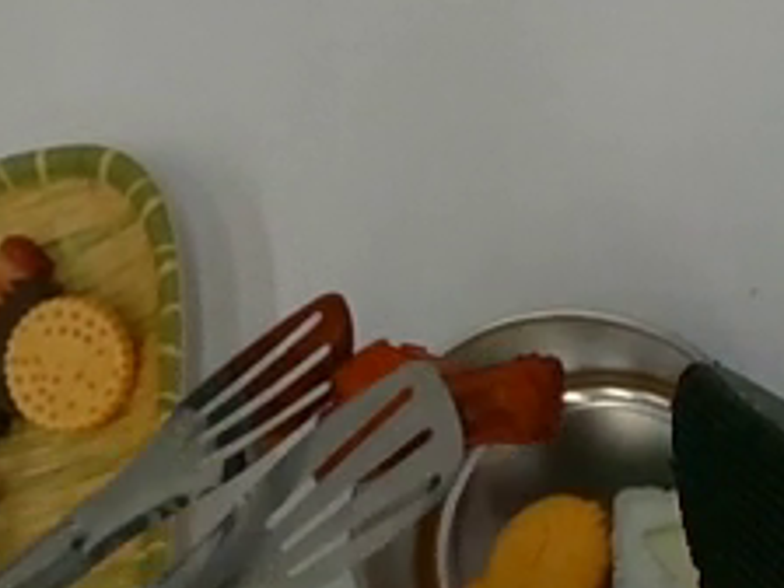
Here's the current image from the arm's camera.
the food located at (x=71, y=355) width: 48 millimeters.
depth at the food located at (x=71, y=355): 488 millimeters.
